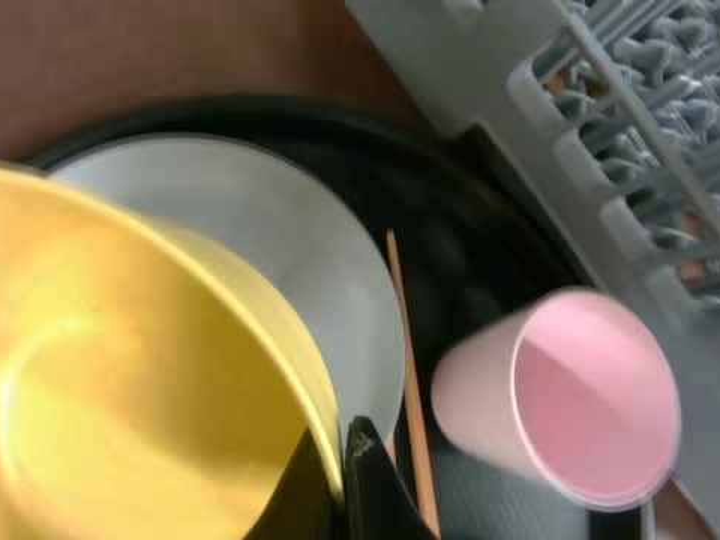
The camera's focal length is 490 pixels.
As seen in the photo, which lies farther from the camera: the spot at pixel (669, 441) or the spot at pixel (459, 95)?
The spot at pixel (459, 95) is further away.
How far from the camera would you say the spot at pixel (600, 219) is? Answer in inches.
It's roughly 10.0 inches from the lens.
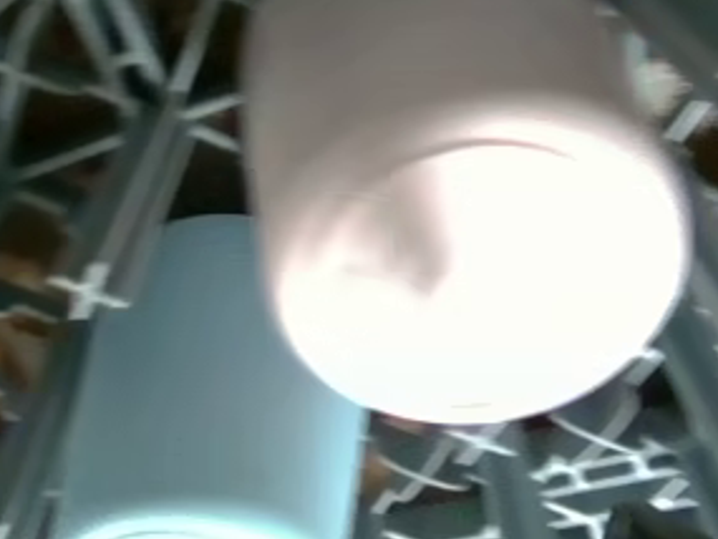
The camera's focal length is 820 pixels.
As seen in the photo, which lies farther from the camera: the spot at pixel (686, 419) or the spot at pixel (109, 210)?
The spot at pixel (686, 419) is further away.
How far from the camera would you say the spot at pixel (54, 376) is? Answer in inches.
It's roughly 8.2 inches from the lens.
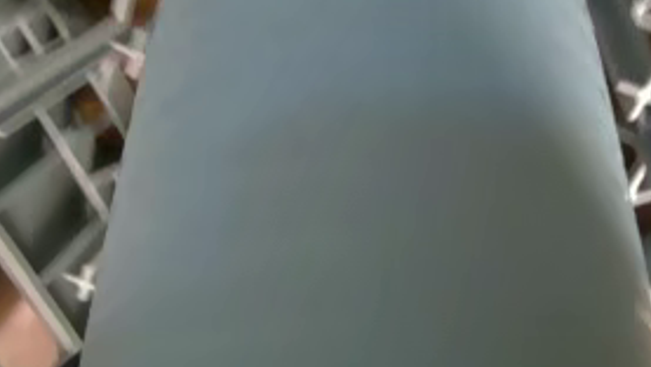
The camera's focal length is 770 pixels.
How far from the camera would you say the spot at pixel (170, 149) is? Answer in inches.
It's roughly 3.3 inches from the lens.
